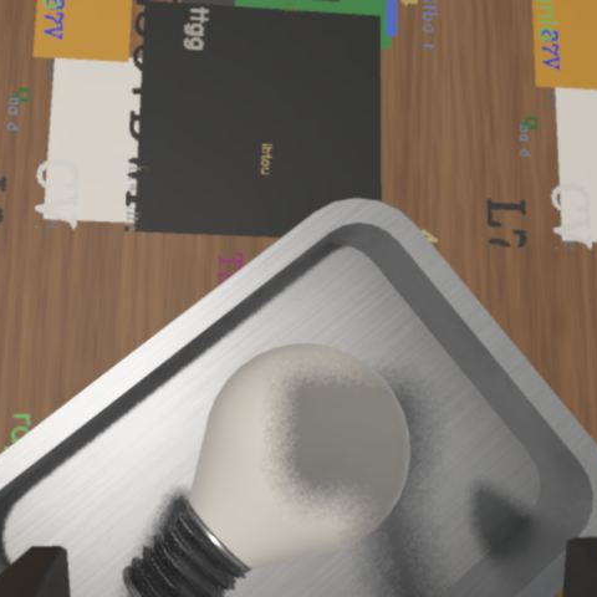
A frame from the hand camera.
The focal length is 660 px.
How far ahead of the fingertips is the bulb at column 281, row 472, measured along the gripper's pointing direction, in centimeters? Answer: About 4.9 cm along the axis.
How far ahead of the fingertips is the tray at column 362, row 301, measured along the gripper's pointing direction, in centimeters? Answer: About 12.0 cm along the axis.
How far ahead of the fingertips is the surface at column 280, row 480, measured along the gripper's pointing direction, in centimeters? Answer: About 4.9 cm along the axis.
